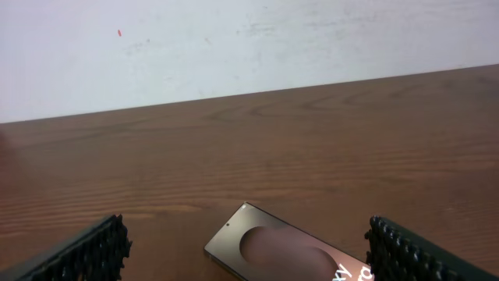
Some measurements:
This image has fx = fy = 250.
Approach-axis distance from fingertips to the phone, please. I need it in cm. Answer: About 11.3 centimeters.
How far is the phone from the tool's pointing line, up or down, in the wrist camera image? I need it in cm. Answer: Down 14.3 centimeters.
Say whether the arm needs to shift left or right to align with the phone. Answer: Right.
